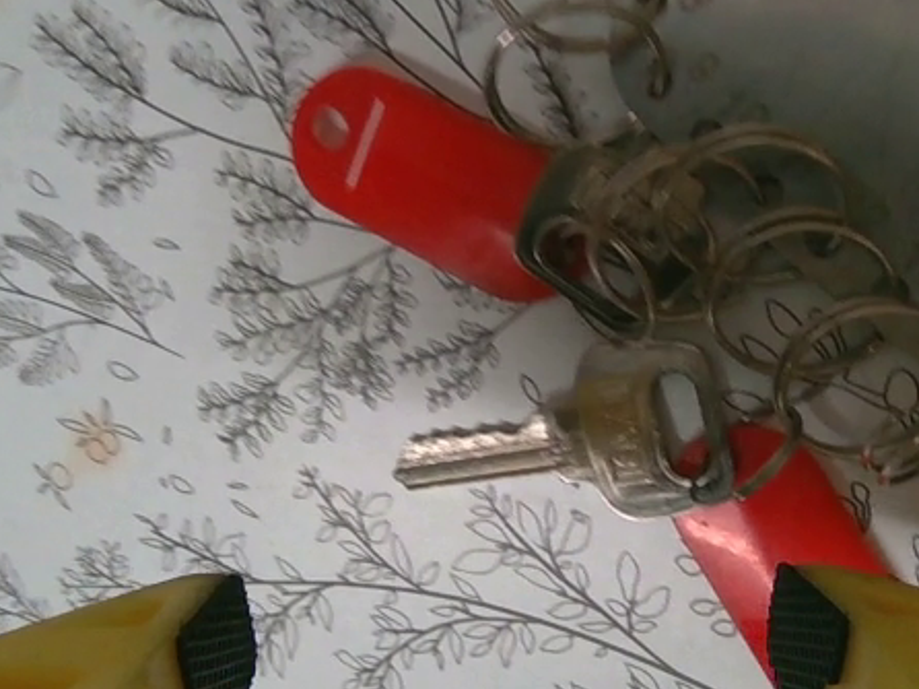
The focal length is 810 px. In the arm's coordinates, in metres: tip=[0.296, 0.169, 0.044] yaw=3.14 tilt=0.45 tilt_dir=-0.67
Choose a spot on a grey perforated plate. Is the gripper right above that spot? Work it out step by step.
Grey perforated plate: pixel (907, 54)
Spot straight below the gripper: (580, 504)
Offset right in the picture: about 0.042 m
Offset up in the picture: about 0.063 m
Picture right, in the arm's axes = (cos(yaw), sin(yaw)) = (cos(3.14), sin(3.14)) = (-1.000, 0.002)
Picture up, in the arm's axes = (-sin(yaw), cos(yaw)) = (-0.002, -1.000)
Move = offset right * picture right + offset up * picture up = 0.042 * (-1.000, 0.002) + 0.063 * (-0.002, -1.000) = (-0.042, -0.063) m
New position = tip + move = (0.296, 0.169) + (-0.042, -0.063) = (0.254, 0.106) m
Distance to move = sqrt((-0.042)^2 + (-0.063)^2) = 0.076 m
Lined up (within 0.02 m)? 0.076 >= 0.02, so no
